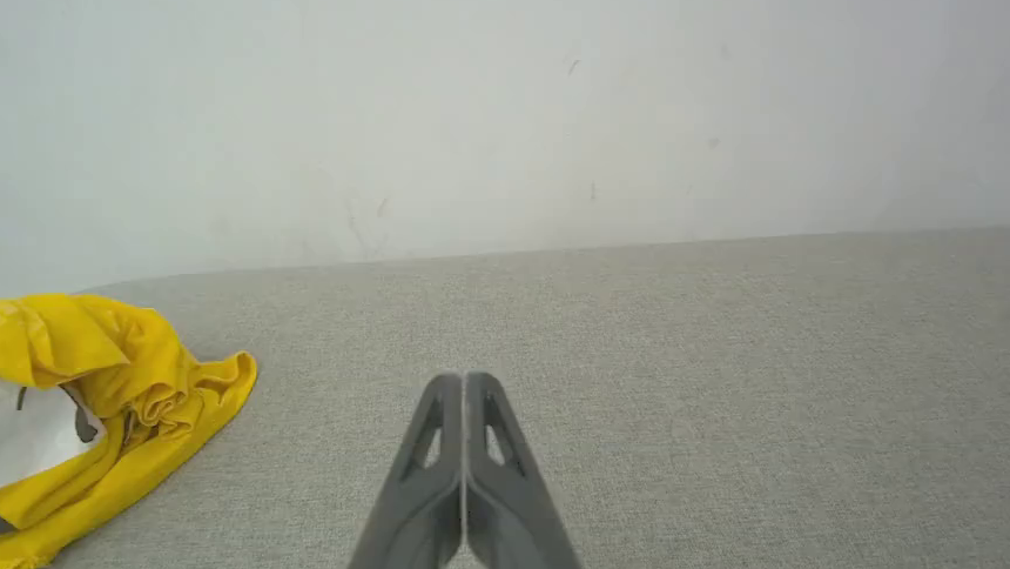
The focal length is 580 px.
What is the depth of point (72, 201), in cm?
59.8
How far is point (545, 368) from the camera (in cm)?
33.3
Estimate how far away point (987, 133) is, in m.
0.58
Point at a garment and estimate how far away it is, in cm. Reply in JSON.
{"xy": [13, 446], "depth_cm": 23.9}
